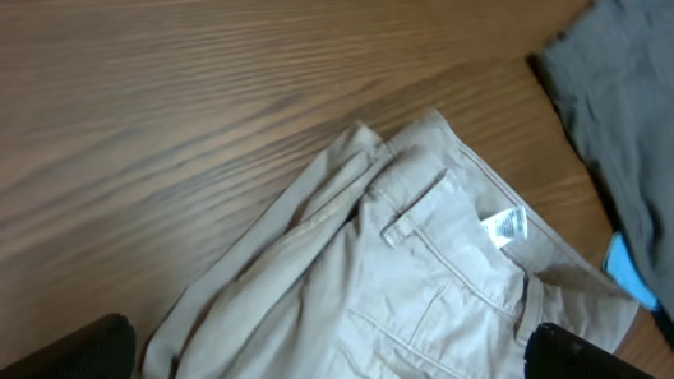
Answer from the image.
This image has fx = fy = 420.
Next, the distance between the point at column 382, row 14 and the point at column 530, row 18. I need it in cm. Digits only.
16.7
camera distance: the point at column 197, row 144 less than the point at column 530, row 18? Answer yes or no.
Yes.
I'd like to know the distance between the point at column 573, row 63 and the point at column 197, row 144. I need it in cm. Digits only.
35.2
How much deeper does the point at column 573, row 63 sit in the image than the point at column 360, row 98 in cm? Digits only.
8.8
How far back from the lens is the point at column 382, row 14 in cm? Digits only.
32.5
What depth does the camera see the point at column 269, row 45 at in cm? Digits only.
28.2
